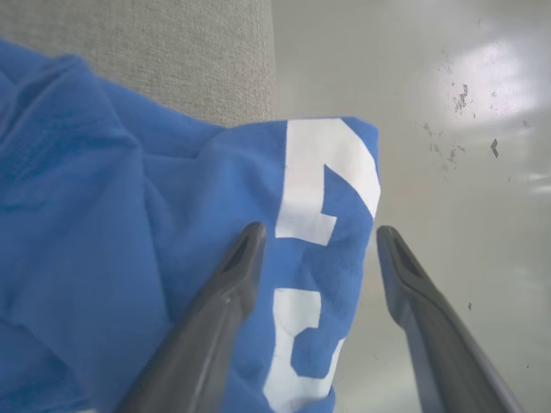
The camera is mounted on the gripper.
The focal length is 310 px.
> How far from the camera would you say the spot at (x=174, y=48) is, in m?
approximately 0.154 m
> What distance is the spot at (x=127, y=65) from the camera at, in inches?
approximately 5.6 in
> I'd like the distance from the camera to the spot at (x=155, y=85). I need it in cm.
approximately 14.9 cm
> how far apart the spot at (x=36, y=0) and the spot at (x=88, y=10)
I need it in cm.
approximately 1.8 cm
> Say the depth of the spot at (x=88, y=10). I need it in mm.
approximately 136 mm
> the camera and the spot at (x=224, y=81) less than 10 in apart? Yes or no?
yes
